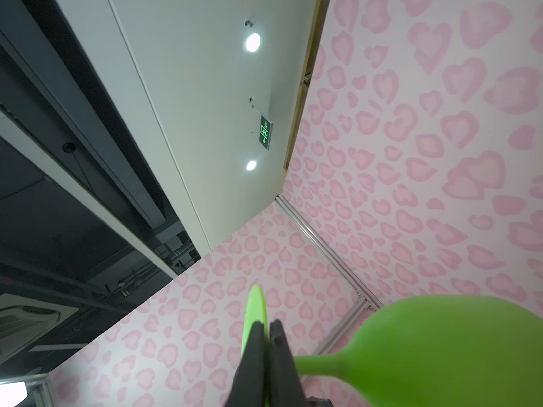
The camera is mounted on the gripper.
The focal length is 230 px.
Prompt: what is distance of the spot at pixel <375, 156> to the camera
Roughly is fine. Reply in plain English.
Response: Maybe 605 mm.

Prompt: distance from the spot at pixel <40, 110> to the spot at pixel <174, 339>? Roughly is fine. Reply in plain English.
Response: I get 2025 mm.

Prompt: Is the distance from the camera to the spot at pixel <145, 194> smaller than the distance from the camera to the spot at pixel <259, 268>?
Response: no

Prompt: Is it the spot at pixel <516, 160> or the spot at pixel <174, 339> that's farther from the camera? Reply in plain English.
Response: The more distant is the spot at pixel <174, 339>.

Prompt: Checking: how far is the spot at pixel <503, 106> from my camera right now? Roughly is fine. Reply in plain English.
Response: Approximately 377 mm.

